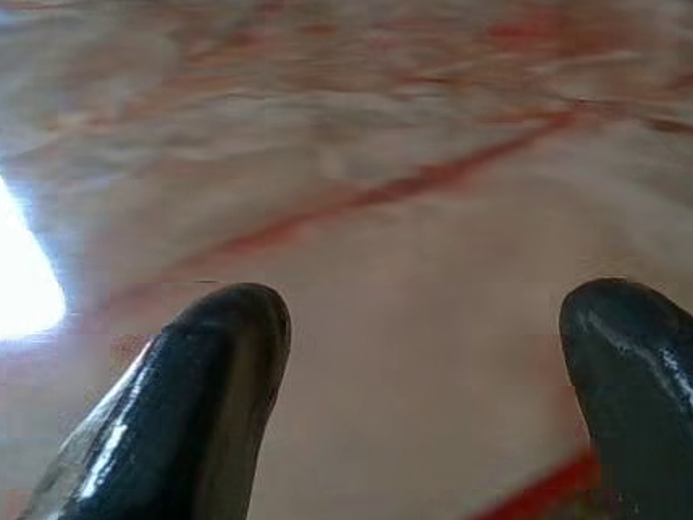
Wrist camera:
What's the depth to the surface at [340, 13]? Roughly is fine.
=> About 446 mm from the camera.
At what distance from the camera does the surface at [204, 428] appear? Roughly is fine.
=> Approximately 65 mm.
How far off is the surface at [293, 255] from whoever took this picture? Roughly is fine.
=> 238 mm from the camera.
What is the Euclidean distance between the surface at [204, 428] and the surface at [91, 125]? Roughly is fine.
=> 307 mm or so.
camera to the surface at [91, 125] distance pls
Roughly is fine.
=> Looks like 335 mm.
